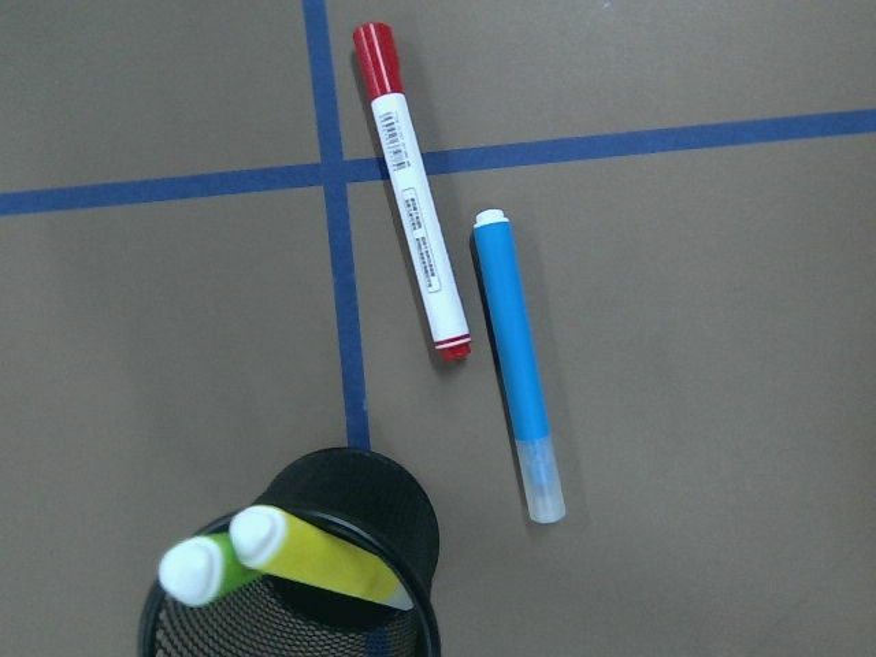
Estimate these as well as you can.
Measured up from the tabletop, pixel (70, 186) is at 0 mm.
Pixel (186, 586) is 131 mm above the tabletop.
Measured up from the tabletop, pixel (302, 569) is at 104 mm.
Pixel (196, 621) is 63 mm above the tabletop.
